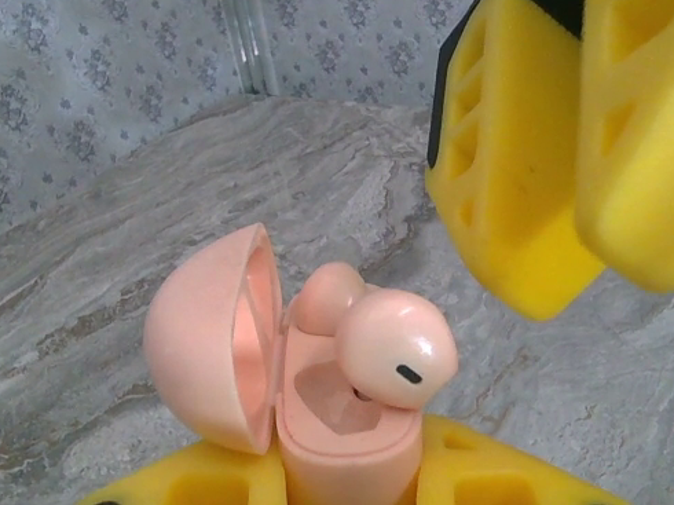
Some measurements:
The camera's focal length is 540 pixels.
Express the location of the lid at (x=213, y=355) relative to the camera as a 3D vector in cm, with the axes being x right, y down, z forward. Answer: (-1.6, 1.3, 6.5)
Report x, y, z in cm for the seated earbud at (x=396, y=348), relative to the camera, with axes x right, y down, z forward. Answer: (0.7, 1.3, 6.7)
